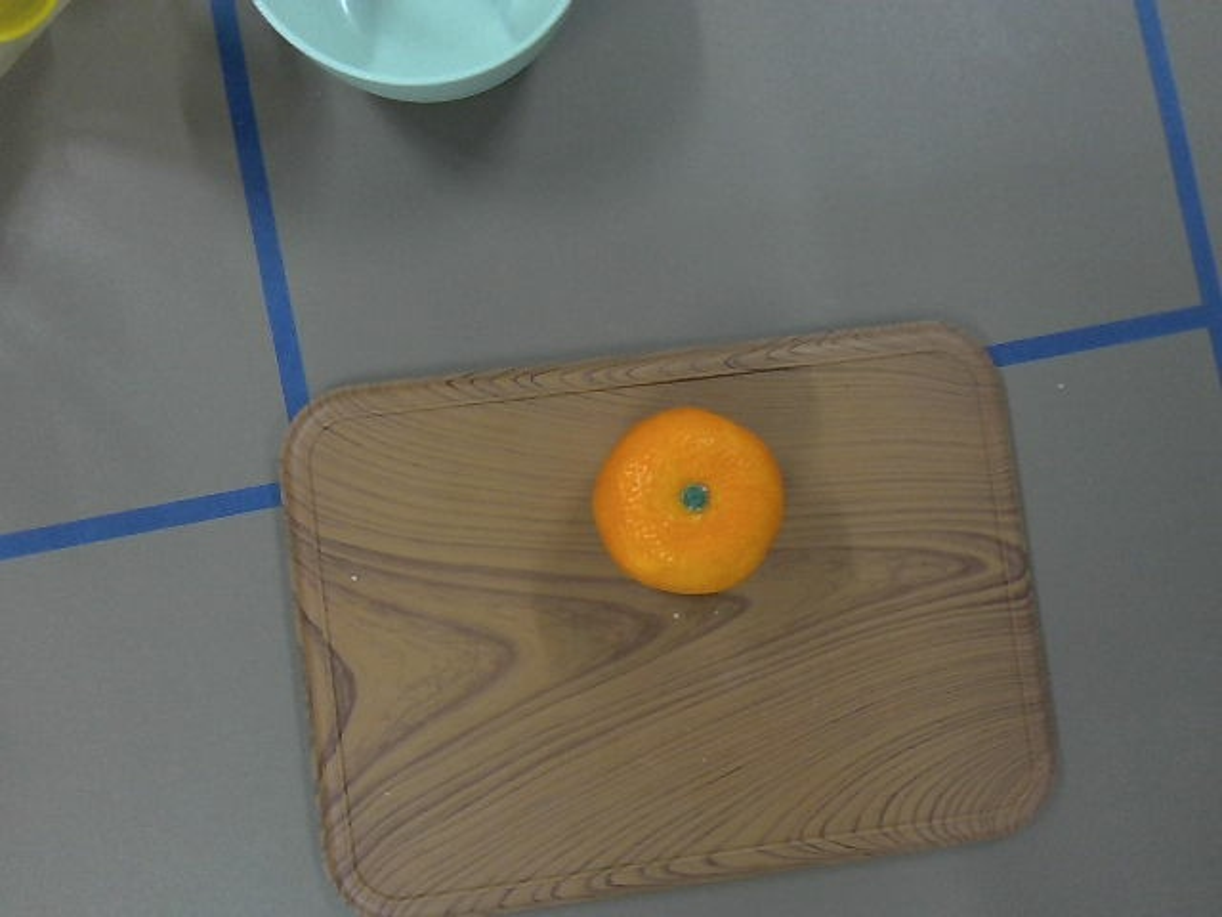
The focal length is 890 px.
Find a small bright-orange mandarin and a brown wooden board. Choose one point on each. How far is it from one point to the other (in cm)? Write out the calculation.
Small bright-orange mandarin: pixel (688, 497), depth ≈ 31.1 cm
Brown wooden board: pixel (575, 767), depth ≈ 35.5 cm
Gap in the image plane ≈ 11.7 cm
Depth gap = 35.5 - 31.1 = 4.4 cm
Total distance = √(gap in the image plane² + depth gap²) = √(11.7² + 4.4²) = 12.5 cm
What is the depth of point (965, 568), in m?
0.37
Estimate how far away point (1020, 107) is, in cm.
39.4
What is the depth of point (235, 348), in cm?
36.4
